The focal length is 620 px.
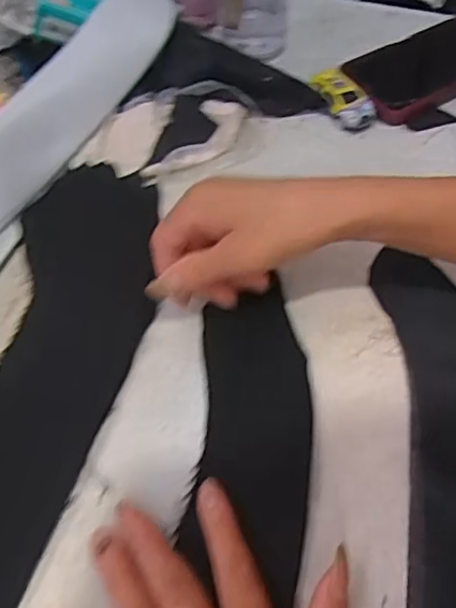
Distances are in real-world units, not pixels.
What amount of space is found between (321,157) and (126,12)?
205 mm

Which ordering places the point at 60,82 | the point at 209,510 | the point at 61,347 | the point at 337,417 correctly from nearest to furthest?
the point at 209,510, the point at 337,417, the point at 61,347, the point at 60,82

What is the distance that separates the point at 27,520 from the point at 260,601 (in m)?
0.141

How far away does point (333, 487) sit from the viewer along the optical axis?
337mm

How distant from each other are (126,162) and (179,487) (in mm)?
247

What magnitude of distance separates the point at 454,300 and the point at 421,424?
0.088m

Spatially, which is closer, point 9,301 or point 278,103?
point 9,301

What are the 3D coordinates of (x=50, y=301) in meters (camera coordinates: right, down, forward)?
(-0.115, -0.003, 0.420)

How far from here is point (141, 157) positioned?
0.476 m

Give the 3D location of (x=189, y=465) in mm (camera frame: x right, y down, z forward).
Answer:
(-20, 85, 346)

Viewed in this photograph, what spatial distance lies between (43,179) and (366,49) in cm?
30.0

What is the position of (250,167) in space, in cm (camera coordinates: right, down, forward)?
(1.7, -10.6, 47.6)

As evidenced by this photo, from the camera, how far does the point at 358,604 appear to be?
305 millimetres

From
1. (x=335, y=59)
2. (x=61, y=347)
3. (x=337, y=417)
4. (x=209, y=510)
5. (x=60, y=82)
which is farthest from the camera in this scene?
(x=335, y=59)

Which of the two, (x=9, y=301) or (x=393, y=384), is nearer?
(x=393, y=384)

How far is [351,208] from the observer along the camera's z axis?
0.331m

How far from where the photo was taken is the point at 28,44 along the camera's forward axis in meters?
0.504

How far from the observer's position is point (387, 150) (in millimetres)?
479

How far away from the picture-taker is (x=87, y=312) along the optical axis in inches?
16.49

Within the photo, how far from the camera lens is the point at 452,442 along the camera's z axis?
341mm

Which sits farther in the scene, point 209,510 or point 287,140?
point 287,140

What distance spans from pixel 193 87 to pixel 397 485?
327mm

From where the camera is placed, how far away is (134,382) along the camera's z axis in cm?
37.6
